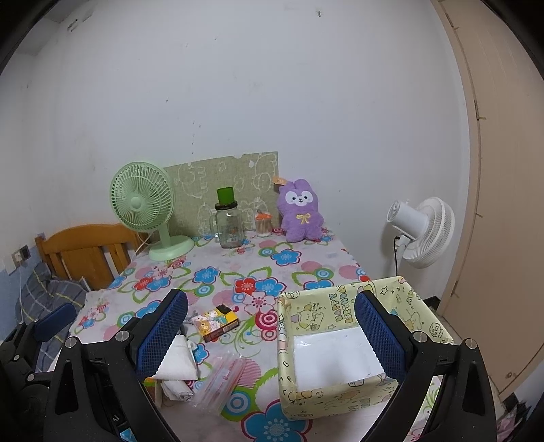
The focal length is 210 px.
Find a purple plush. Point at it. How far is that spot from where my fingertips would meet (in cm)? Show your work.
Where the fingertips would meet: pixel (272, 291), depth ≈ 12.9 cm
Purple plush: pixel (297, 200), depth ≈ 67.0 cm
Forward = object depth − fingertip depth = 67.0 − 12.9 = 54.1 cm
Right of the fingertips ≈ 8.7 cm
Down from the fingertips ≈ -14.3 cm
Total distance = √(forward² + right² + down²) = √(54.1² + 8.7² + (-14.3)²) = 56.6 cm
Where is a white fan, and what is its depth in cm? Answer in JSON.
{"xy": [427, 226], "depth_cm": 61.3}
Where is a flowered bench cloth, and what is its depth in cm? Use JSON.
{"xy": [246, 278], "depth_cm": 49.8}
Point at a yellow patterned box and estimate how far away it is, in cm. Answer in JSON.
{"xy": [318, 310], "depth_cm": 28.5}
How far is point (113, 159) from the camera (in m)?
0.644
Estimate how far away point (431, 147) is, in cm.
70.2
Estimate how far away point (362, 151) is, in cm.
71.2
